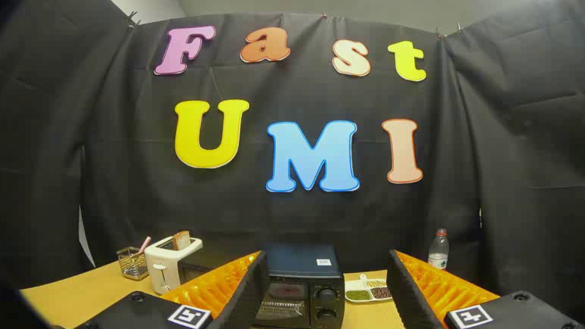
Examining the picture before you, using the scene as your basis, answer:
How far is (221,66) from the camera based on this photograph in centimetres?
107.1

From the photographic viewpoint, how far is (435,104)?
101.9 centimetres

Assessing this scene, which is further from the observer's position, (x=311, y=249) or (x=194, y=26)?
(x=194, y=26)

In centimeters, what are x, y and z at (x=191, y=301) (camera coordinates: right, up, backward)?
(-4.7, -6.7, -8.5)

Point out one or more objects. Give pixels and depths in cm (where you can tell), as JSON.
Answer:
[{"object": "toaster oven", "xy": [298, 290], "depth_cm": 41.4}, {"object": "white toaster", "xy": [170, 262], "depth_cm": 53.0}, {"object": "wire basket", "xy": [131, 262]}, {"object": "small divided dish", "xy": [367, 290], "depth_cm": 59.9}, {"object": "water bottle", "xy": [440, 249]}]

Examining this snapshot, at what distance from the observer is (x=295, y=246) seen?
636mm

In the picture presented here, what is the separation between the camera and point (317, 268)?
46.0cm

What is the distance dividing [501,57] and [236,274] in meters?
1.293

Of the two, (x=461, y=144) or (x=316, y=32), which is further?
(x=316, y=32)

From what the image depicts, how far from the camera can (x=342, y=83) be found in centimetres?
104.8

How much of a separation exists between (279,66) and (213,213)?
2.594ft

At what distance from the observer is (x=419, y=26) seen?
58.24 inches

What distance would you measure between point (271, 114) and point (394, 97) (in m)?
0.562

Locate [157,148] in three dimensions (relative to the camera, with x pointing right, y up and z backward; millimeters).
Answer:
(-608, 76, -991)

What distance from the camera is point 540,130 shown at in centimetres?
55.9

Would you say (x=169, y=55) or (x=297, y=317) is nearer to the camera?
(x=297, y=317)

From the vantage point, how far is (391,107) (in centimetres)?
102.1

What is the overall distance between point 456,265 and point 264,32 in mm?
1567
